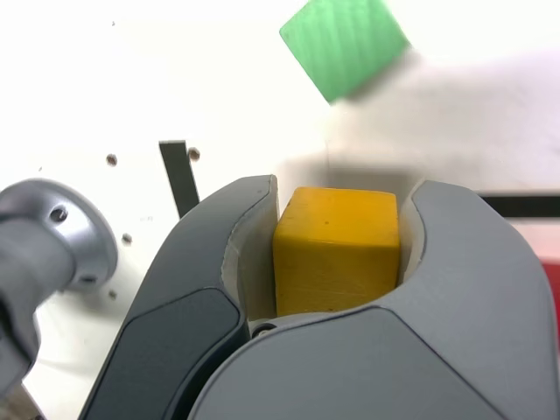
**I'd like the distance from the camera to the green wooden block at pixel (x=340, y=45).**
14.1 centimetres

